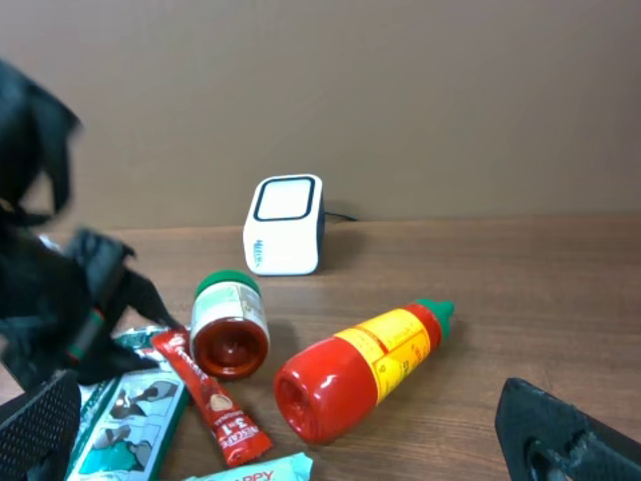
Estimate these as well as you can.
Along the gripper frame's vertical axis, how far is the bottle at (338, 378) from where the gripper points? down: 4.9 inches
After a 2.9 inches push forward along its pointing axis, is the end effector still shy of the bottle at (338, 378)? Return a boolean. true
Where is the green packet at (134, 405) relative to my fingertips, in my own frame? left: 4.8 inches / down: 7.4 inches / forward: 7.2 inches
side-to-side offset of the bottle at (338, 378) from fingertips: right: 1.2 inches
